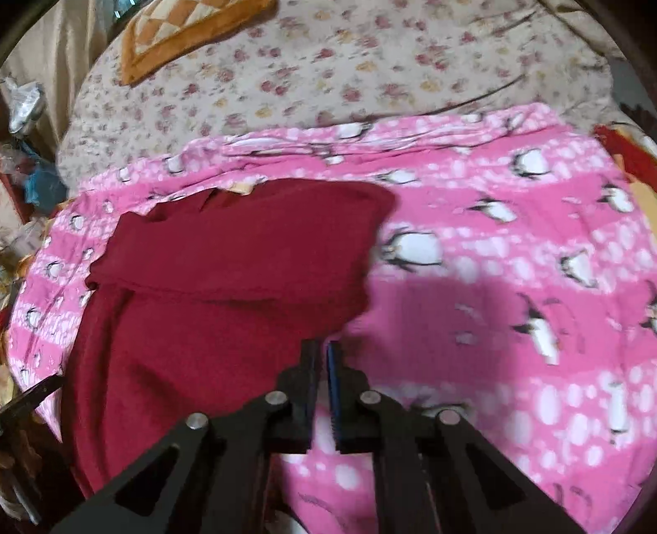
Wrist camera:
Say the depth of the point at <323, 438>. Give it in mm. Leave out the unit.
122
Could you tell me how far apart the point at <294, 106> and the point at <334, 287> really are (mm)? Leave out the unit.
318
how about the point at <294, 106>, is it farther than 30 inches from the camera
No
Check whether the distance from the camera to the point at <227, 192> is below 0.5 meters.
Yes
